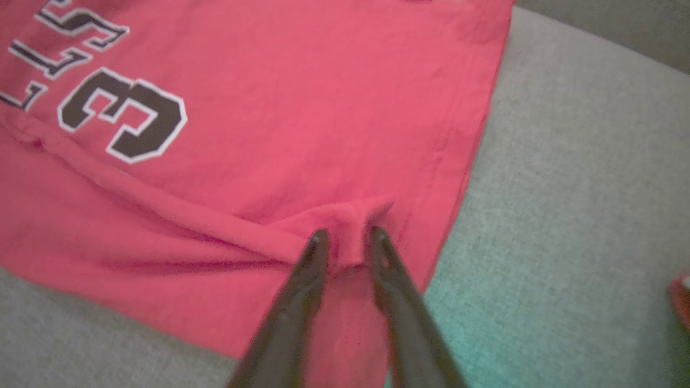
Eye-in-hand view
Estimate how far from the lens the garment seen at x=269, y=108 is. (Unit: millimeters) 140
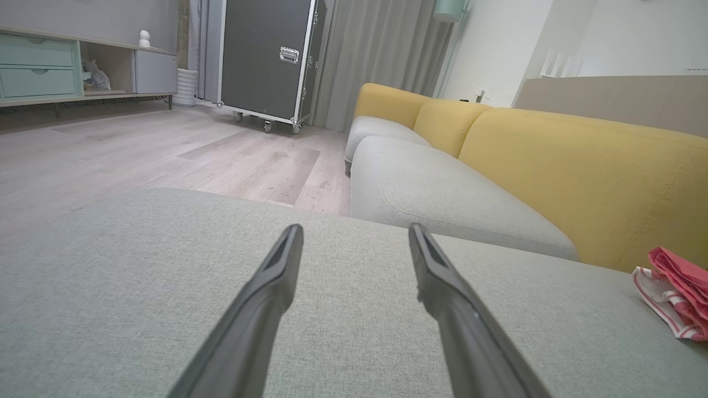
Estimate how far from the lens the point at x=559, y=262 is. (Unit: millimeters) 480
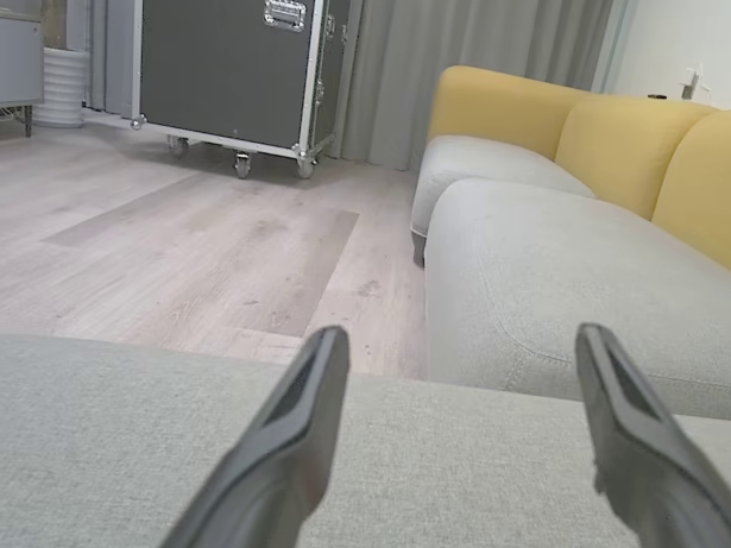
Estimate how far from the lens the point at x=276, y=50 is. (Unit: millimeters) 2468
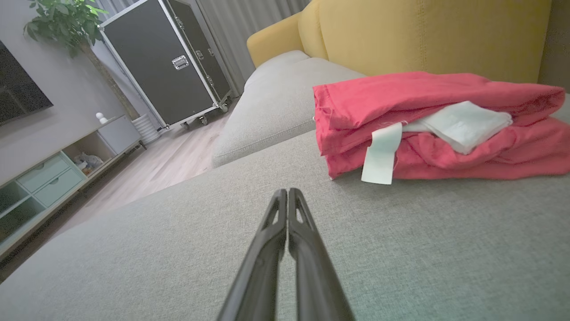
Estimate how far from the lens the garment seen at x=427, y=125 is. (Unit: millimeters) 192
